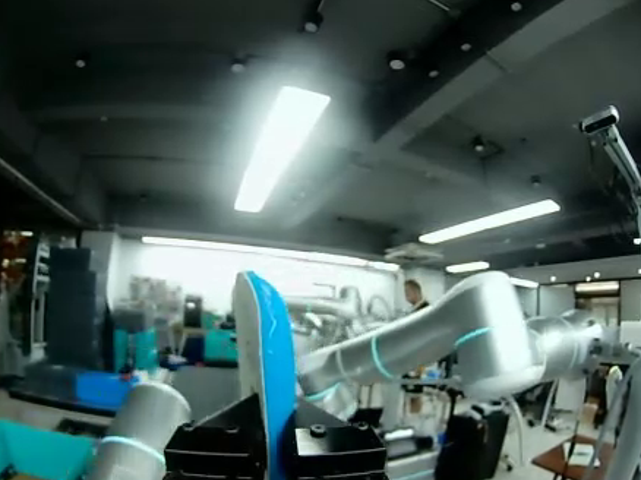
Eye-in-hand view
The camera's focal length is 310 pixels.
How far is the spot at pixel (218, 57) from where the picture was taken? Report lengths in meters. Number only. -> 2.039
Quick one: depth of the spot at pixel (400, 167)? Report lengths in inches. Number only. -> 136.2
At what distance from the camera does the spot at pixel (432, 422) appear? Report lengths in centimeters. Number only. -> 211.4
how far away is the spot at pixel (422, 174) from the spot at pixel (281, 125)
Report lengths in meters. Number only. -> 2.182
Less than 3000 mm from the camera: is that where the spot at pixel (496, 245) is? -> No.
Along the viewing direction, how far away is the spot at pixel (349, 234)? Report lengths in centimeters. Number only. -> 540.1
